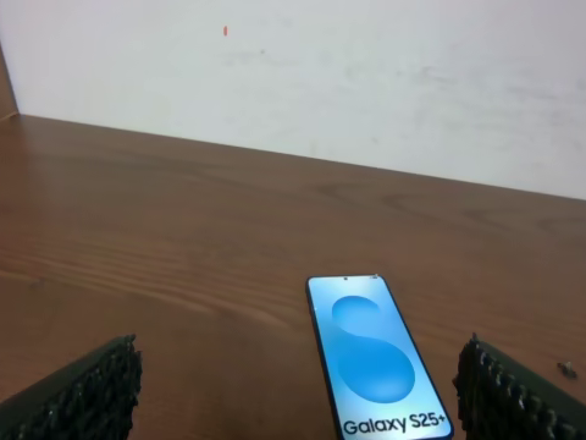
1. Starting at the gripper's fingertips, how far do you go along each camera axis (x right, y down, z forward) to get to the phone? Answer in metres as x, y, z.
(0.057, 0.086, 0.170)
